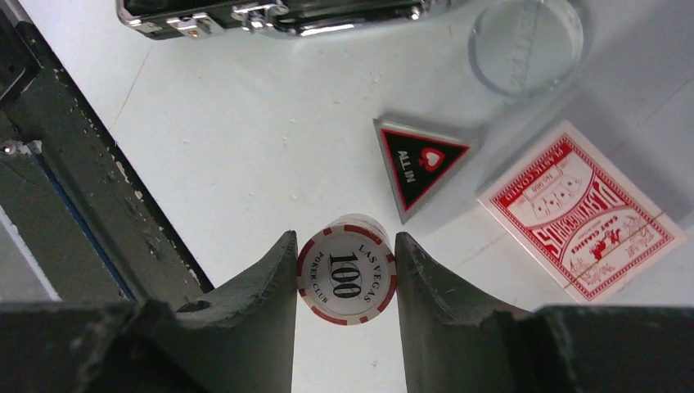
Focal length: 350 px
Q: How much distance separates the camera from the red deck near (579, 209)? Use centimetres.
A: 19.6 centimetres.
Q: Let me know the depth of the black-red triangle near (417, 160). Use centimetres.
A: 22.4 centimetres.
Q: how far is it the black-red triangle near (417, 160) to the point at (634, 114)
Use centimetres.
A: 12.7 centimetres.
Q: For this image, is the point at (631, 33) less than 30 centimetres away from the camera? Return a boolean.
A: True
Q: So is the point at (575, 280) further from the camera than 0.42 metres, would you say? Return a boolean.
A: False
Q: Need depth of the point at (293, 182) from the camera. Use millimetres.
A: 250 millimetres.
